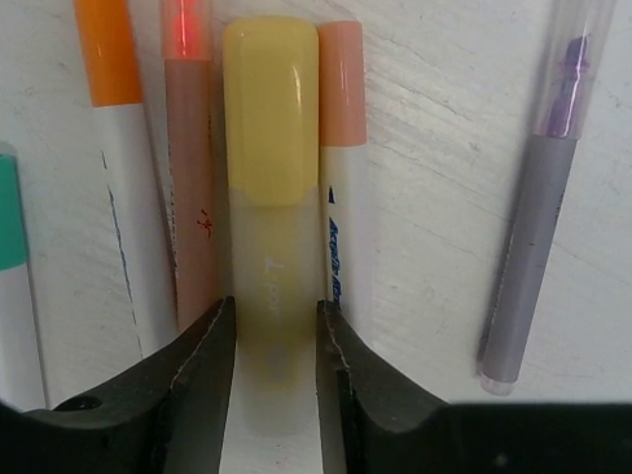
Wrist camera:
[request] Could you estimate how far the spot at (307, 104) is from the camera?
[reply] Approx. 12.0 cm
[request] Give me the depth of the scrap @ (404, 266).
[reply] Not visible
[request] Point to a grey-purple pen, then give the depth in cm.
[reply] (536, 236), 14.8 cm
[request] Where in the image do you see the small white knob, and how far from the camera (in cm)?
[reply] Not in the image
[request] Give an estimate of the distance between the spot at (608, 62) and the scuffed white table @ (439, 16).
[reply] Approx. 5.0 cm
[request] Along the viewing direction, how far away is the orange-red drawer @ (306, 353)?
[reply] No orange-red drawer in view
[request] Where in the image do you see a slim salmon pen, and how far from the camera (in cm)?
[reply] (191, 197), 13.4 cm
